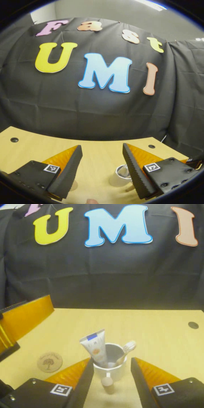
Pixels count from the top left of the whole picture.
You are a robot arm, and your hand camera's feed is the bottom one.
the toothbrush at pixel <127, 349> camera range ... 0.146 metres
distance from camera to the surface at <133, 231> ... 0.451 metres
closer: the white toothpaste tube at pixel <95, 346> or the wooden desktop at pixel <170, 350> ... The white toothpaste tube
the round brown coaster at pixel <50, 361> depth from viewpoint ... 0.295 metres
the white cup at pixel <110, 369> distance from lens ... 0.184 metres
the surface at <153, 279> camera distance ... 0.551 metres
